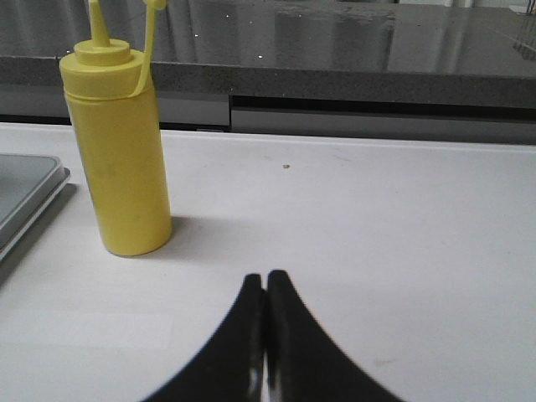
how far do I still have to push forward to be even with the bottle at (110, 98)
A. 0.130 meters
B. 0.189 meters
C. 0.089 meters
B
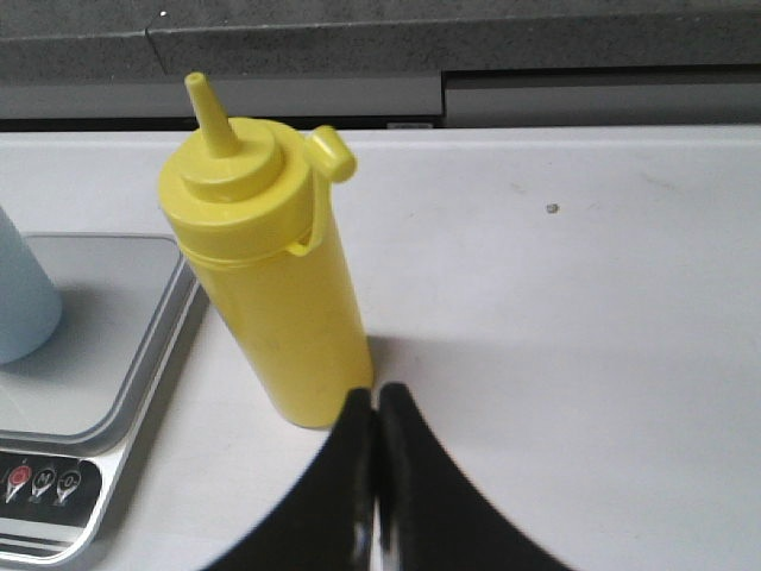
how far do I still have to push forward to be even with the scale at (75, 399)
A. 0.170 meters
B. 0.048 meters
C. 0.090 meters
A
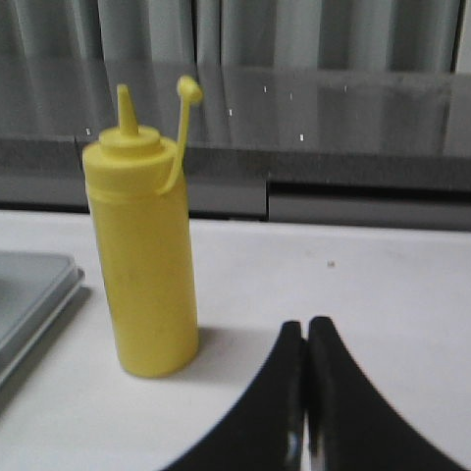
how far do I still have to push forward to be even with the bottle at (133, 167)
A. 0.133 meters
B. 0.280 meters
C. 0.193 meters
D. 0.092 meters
C
